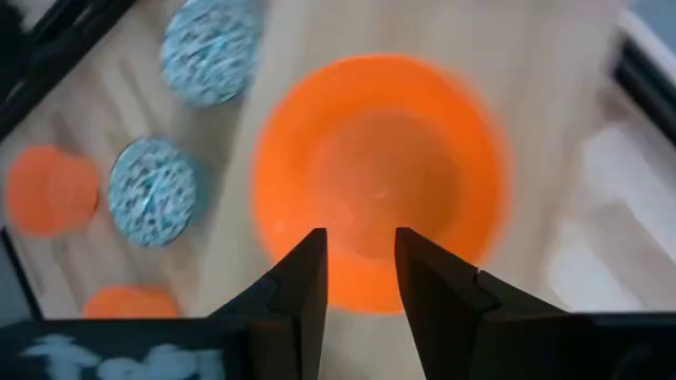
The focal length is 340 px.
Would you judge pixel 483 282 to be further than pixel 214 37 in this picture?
No

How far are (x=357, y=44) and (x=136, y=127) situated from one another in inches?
11.98

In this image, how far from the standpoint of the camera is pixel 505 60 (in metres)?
0.314

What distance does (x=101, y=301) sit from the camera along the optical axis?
446 millimetres

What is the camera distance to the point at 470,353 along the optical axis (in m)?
0.063

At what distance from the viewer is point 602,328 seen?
0.121 feet

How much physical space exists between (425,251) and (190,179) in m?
0.331

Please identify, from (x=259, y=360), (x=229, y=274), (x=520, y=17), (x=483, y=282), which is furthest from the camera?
(x=229, y=274)

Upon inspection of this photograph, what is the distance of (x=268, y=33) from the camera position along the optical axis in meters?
0.387

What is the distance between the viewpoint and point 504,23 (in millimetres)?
314

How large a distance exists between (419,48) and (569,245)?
8.97 inches

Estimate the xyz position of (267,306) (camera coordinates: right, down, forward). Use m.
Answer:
(-0.012, 0.021, 0.061)

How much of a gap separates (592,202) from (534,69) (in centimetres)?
12.7

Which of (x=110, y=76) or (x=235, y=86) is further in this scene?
(x=110, y=76)

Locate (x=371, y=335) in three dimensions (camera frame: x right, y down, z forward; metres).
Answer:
(0.026, 0.112, 0.265)

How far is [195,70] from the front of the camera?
37.0 centimetres

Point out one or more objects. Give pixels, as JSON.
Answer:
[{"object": "bowl", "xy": [380, 179]}]

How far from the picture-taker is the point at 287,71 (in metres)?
0.382
